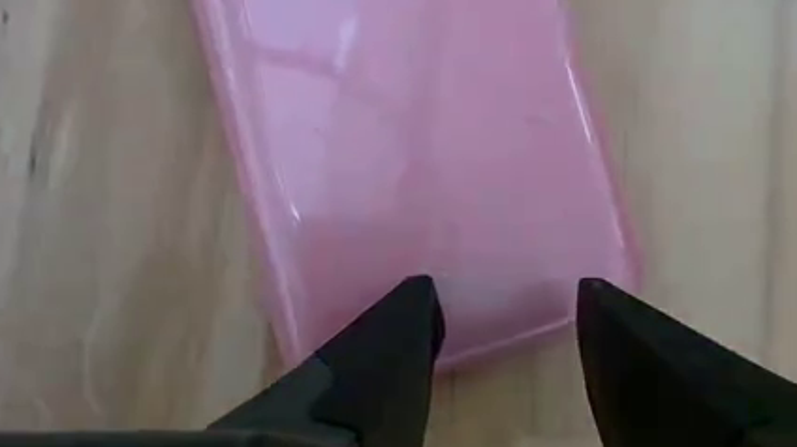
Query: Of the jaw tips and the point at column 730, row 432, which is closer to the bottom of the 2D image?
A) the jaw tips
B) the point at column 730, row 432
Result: B
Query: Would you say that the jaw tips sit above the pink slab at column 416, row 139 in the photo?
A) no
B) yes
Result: A
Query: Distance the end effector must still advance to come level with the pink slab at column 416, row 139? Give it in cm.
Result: 1.0 cm
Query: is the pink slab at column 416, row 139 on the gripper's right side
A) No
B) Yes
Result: A
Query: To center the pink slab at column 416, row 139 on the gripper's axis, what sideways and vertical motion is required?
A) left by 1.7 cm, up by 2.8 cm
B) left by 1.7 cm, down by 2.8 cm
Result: A
